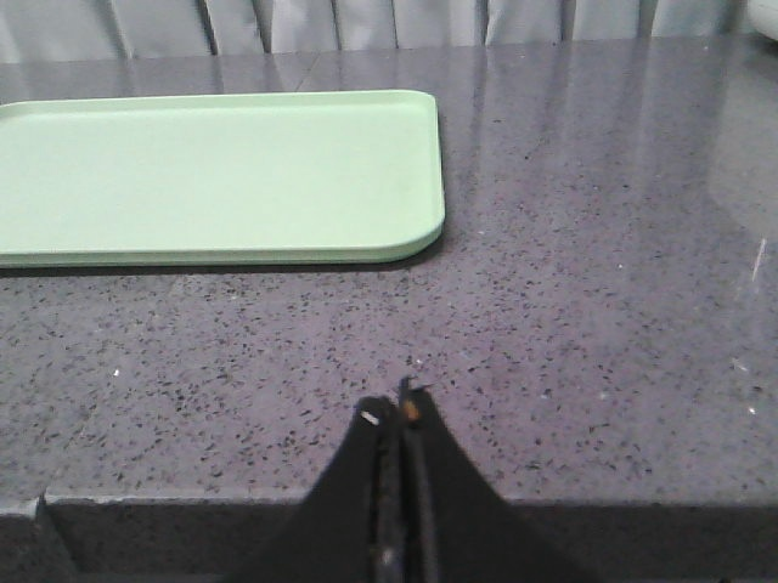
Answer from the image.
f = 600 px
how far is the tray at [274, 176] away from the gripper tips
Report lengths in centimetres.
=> 29.3 cm away.
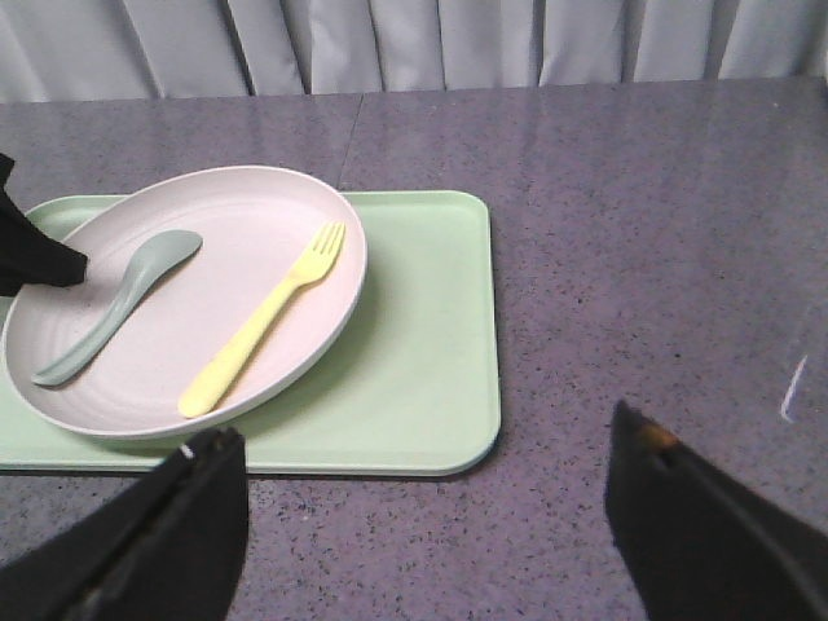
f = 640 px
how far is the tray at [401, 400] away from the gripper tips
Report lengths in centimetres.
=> 24.9 cm away.
